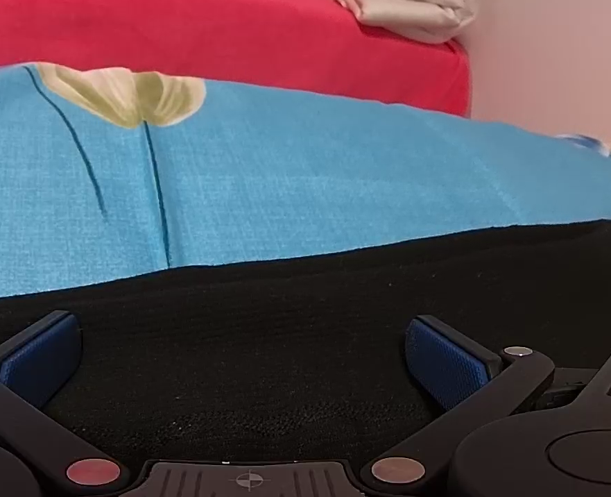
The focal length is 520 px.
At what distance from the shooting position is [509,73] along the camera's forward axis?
88.9 cm

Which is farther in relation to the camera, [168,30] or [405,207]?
[168,30]

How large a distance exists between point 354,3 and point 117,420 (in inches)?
31.86

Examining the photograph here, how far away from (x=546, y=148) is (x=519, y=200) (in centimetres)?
16.2

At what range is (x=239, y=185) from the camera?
0.235m

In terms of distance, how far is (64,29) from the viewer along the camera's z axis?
0.586 metres

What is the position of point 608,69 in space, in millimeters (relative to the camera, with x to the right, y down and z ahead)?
(508, -273, 713)

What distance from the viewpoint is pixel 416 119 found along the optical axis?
38.1 cm

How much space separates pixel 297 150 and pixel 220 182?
0.061 meters

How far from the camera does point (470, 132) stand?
0.405m

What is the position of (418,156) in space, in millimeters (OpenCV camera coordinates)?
(73, -58, 326)

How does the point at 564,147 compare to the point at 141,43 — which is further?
the point at 141,43

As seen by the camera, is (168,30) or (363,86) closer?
(168,30)

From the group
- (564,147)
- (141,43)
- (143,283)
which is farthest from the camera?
(141,43)

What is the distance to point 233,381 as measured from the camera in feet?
0.443

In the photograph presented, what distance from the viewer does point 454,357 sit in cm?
11.9

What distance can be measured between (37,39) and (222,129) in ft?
1.575

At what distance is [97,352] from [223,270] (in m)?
0.057

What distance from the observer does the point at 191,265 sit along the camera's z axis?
0.189 m

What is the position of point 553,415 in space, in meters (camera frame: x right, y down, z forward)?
(0.040, 0.027, 0.073)

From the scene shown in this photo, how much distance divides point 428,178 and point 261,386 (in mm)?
204

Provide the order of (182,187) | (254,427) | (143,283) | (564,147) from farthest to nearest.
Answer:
(564,147) → (182,187) → (143,283) → (254,427)

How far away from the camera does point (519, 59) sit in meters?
0.867
